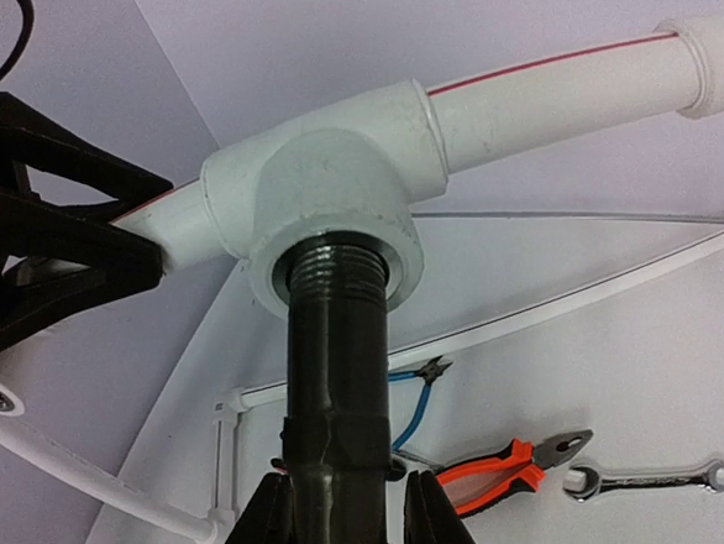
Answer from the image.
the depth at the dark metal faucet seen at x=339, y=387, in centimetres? Its depth is about 7.2 centimetres.
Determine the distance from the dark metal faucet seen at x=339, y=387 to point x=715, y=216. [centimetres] Best guess: 70.2 centimetres.
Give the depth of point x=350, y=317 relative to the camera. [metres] Estimated at 0.077 metres.
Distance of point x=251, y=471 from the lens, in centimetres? It's about 47.4 centimetres away.
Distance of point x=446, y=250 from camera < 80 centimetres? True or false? true
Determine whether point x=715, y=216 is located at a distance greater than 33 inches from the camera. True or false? false
